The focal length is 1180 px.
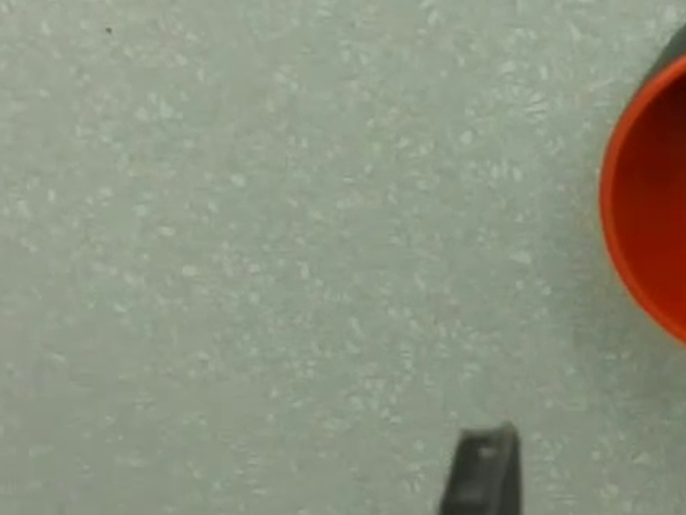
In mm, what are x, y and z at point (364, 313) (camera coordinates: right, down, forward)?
(8, 20, 427)

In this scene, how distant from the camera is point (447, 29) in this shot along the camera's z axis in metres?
0.36

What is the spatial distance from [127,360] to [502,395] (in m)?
0.15

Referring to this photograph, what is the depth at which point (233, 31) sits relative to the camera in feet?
1.28

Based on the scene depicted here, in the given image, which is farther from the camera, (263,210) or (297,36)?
(263,210)

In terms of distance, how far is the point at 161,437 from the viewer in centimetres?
50.0

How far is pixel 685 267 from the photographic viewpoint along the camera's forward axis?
29.3cm

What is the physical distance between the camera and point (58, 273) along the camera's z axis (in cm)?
47.4

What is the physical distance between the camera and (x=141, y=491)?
1.714 feet

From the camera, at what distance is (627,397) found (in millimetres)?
400

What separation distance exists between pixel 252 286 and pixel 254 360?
0.110ft

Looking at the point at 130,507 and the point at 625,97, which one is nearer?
the point at 625,97

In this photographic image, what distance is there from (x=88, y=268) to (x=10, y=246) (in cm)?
3.1

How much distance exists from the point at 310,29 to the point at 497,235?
0.09 m

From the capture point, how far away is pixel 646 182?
289mm

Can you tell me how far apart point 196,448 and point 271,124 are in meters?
0.16

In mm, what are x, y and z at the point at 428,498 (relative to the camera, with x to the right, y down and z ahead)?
(33, 94, 460)

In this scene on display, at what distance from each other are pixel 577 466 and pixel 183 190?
0.17 metres

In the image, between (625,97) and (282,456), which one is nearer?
(625,97)

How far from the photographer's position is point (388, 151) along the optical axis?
0.39 metres

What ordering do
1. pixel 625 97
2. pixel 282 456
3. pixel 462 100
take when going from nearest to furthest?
pixel 625 97 → pixel 462 100 → pixel 282 456

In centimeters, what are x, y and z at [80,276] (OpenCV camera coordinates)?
(-9.4, 0.8, 47.0)

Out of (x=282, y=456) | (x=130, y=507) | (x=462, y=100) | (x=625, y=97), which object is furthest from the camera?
(x=130, y=507)
